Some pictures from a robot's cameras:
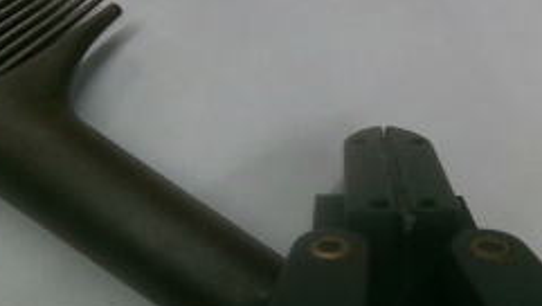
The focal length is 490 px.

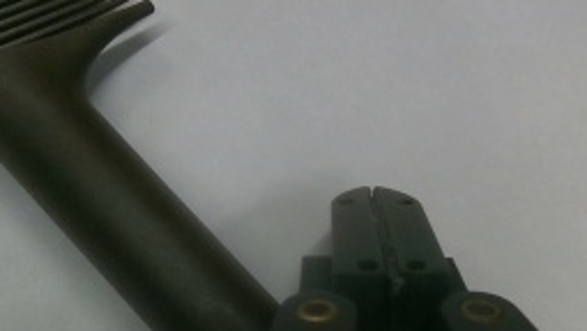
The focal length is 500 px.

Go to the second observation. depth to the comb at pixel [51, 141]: 3.7 inches
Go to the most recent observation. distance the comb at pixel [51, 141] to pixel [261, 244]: 1.8 inches
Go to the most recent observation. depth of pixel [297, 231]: 4.4 inches
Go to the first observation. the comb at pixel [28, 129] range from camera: 3.7 inches
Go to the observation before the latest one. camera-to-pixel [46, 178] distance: 3.6 inches
